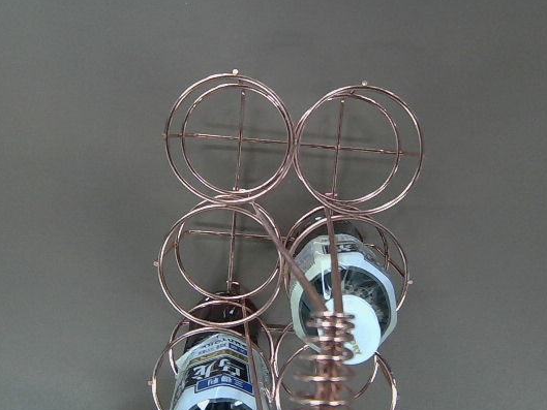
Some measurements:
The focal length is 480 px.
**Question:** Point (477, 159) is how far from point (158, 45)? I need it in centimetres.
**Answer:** 31.3 centimetres

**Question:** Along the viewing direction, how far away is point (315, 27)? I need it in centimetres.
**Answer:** 43.6 centimetres

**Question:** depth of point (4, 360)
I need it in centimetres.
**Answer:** 46.2 centimetres

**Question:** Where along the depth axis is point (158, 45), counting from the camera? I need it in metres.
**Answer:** 0.437 metres

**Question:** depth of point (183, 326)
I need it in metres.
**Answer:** 0.460 metres

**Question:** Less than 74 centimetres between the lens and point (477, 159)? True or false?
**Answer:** true

